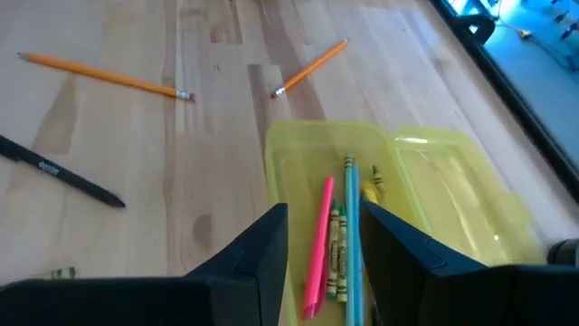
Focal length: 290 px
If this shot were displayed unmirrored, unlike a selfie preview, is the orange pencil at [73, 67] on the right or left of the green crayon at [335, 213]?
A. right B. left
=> B. left
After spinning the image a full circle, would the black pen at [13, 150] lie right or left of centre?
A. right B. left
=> B. left
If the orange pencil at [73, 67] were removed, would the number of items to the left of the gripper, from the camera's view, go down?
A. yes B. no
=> A. yes
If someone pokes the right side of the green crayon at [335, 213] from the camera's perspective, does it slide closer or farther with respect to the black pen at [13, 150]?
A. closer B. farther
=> A. closer
